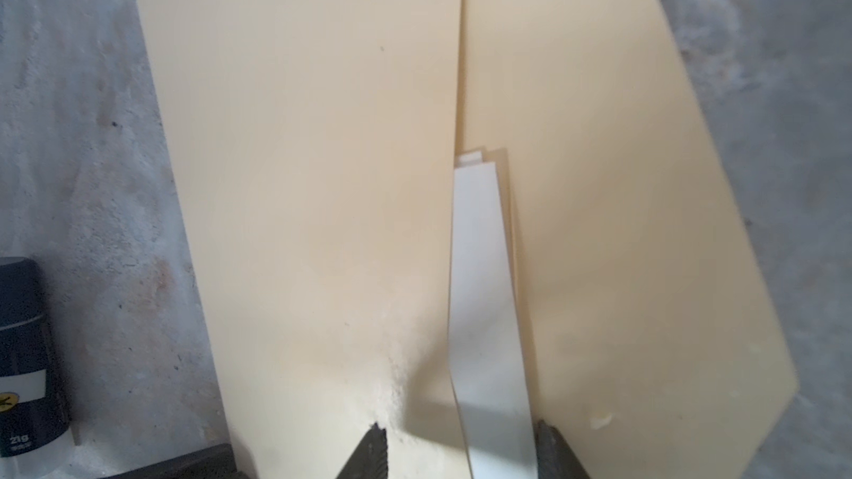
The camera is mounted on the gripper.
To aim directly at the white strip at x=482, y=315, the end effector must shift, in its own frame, up.
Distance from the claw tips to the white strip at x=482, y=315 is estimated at 0.034 metres.
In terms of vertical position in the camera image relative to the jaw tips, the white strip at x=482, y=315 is further up.
